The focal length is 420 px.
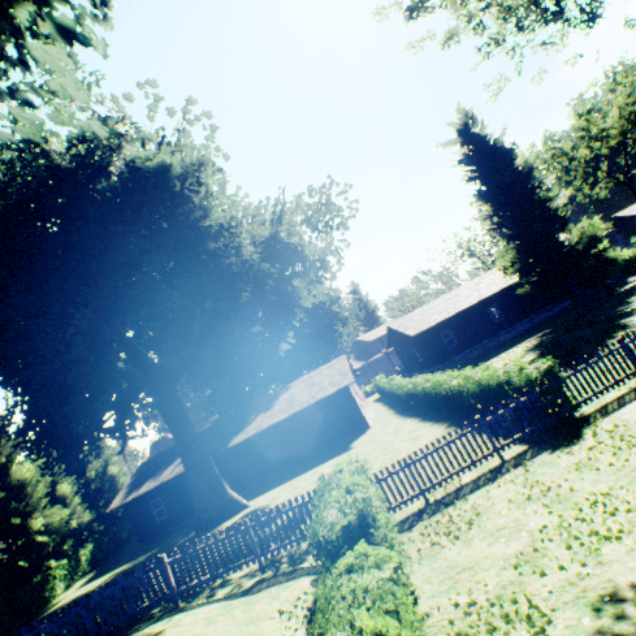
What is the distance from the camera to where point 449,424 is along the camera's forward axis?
19837 mm

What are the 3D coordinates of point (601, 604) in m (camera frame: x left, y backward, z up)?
(-3.79, -5.86, -3.84)

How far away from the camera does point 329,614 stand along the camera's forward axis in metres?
5.65

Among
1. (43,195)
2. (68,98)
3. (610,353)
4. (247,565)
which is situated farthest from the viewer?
(43,195)

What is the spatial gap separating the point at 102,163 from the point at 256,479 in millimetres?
23788

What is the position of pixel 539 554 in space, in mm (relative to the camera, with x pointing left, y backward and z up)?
(-3815, -7504, -4104)

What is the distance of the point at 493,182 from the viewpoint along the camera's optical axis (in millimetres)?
36726

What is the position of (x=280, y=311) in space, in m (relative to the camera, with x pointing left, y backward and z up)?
(2.69, -28.83, 0.46)

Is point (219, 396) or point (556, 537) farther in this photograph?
point (219, 396)

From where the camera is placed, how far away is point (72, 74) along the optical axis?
6.62 metres

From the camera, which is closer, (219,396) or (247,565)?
(247,565)

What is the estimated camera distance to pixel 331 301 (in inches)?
2050

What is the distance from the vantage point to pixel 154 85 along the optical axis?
24.0m

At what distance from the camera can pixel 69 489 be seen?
3661 centimetres

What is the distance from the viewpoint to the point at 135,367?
23.8m

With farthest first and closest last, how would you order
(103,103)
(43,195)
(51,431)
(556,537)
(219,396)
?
(219,396) → (51,431) → (103,103) → (43,195) → (556,537)

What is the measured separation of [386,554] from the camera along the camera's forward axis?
6.26 metres

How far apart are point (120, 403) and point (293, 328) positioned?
20202 mm

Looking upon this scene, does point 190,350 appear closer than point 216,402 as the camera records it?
Yes

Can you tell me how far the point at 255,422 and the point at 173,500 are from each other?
8.75 meters

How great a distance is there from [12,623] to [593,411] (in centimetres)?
3713

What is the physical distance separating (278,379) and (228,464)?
23.7m

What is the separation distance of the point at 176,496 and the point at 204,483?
857 cm
